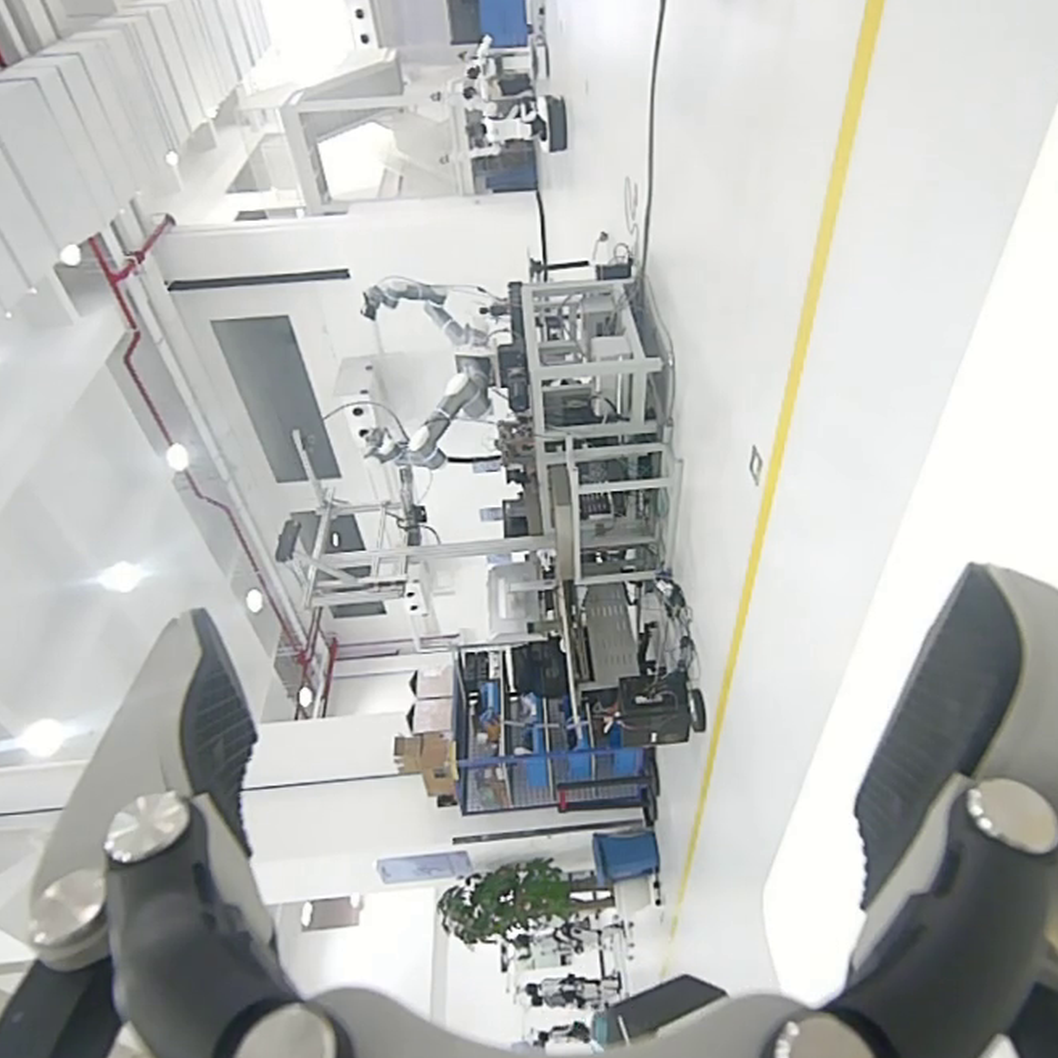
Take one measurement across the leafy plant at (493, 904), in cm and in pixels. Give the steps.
True size ≈ 107.9 cm
Endpoints: (441, 923), (567, 878)
Size in pixels = √((567 − 441)² + (923 − 878)²) = 134 px
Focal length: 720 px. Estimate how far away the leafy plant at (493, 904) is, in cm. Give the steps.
Depth = focal length × true size / size in pixels = 720 × 107.9 / 134 = 579.8 cm
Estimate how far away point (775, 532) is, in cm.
270.7
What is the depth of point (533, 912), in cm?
566.3
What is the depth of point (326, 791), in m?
5.895
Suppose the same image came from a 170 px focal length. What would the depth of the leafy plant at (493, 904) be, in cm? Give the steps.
Depth = focal length × true size / size in pixels = 170 × 107.9 / 134 = 136.9 cm
